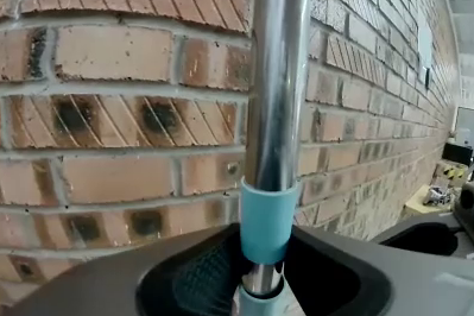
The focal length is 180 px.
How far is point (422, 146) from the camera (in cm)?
79.1
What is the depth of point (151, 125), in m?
0.156
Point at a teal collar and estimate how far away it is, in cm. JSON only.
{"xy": [266, 223], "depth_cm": 7.4}
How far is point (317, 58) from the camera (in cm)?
24.3
